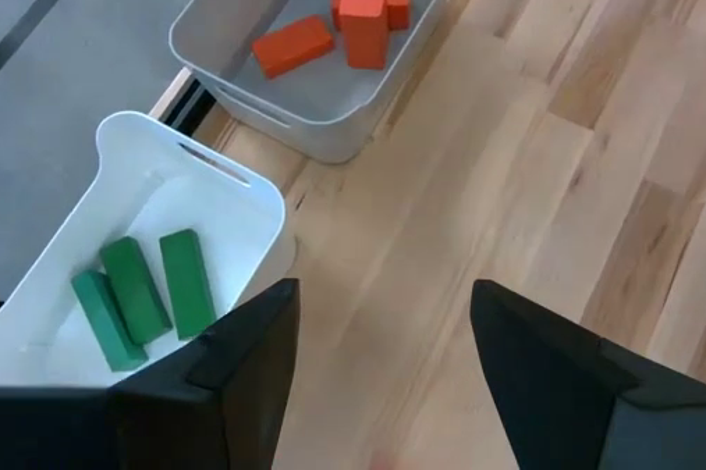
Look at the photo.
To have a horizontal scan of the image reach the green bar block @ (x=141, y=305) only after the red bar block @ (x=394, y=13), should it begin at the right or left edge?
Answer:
right
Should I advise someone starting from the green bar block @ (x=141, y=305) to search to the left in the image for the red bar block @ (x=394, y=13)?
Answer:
no
